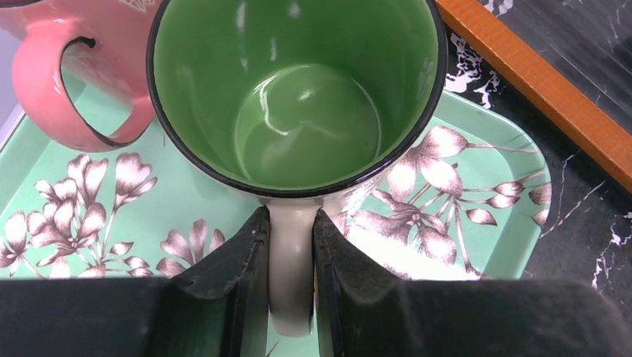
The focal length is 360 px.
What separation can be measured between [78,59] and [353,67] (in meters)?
0.117

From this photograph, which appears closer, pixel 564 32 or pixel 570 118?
pixel 570 118

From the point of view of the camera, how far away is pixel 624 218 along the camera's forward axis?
21.4 cm

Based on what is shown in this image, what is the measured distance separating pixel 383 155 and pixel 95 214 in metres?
0.199

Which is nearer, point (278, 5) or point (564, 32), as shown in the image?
point (278, 5)

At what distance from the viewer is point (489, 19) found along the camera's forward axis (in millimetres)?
213

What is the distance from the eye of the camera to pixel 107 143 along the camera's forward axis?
0.469ft

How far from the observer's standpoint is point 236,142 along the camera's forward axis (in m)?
0.158

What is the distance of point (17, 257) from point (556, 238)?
333 millimetres

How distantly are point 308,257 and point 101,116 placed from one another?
0.641 ft

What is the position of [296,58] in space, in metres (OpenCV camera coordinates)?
(-0.009, -0.054, 0.159)

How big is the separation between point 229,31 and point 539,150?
177mm

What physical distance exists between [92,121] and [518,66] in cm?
27.0

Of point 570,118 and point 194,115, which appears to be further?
point 570,118

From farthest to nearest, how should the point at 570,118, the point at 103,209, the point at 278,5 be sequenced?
the point at 103,209
the point at 570,118
the point at 278,5

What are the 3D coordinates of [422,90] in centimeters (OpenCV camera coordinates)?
(3.5, -2.9, 11.9)

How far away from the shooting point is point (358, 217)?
21.5 centimetres

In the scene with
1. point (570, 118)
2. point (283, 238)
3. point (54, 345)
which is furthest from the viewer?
point (570, 118)

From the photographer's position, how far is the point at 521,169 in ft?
0.698

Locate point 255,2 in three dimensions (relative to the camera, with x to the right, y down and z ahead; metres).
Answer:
(-0.024, -0.069, 0.137)

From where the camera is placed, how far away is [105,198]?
0.223 metres

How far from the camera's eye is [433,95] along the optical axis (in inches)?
4.38

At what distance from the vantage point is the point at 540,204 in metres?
0.201
